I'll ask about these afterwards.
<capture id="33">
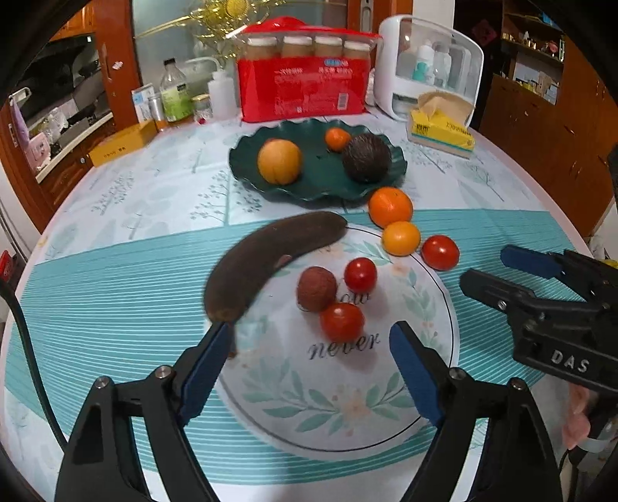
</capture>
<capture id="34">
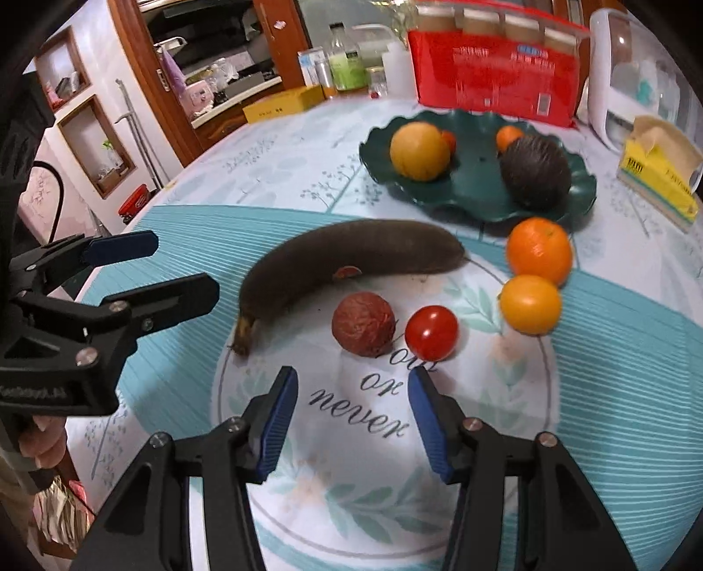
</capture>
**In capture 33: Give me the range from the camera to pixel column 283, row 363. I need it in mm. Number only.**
152

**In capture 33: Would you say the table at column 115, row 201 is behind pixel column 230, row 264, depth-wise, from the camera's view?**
Yes

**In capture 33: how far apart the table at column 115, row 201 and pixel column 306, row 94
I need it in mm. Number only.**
411

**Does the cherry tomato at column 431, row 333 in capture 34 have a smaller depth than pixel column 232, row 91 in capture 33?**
Yes

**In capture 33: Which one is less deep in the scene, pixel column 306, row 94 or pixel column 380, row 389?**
pixel column 380, row 389

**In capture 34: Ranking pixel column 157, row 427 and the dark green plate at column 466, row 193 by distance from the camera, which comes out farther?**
dark green plate at column 466, row 193

